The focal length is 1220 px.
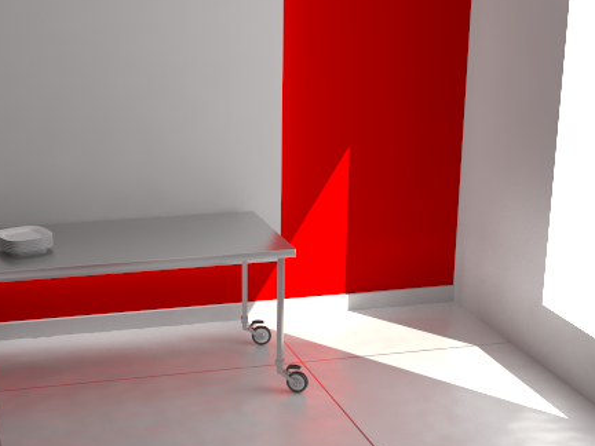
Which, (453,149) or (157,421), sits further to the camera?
(453,149)

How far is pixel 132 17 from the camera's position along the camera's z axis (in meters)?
5.69

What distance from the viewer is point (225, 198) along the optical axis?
238 inches

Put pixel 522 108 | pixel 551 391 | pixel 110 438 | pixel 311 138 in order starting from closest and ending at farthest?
pixel 110 438 < pixel 551 391 < pixel 522 108 < pixel 311 138

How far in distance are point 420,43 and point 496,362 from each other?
5.61 ft

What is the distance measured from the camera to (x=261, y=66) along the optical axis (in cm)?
594

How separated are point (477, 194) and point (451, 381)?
1.23 metres

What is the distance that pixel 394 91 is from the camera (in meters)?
6.49

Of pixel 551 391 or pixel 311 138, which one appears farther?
pixel 311 138

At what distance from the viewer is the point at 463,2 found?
6486 mm

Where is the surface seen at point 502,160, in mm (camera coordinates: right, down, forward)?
(1020, -307, 6250)

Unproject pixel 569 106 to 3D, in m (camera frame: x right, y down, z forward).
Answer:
(1.23, -0.52, 5.69)

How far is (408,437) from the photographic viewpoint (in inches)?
201

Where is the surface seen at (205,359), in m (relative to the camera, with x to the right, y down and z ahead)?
(-0.45, 0.67, 5.95)

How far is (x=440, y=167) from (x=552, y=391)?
1552mm

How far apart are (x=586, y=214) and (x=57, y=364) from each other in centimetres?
262

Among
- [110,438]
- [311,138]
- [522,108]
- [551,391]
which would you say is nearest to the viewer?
[110,438]

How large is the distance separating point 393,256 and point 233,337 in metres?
1.05

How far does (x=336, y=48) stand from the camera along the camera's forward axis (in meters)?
6.34

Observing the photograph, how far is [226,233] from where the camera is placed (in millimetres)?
5635

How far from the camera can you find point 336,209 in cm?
656

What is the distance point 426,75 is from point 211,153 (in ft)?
4.25

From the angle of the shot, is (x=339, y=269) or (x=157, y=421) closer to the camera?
(x=157, y=421)
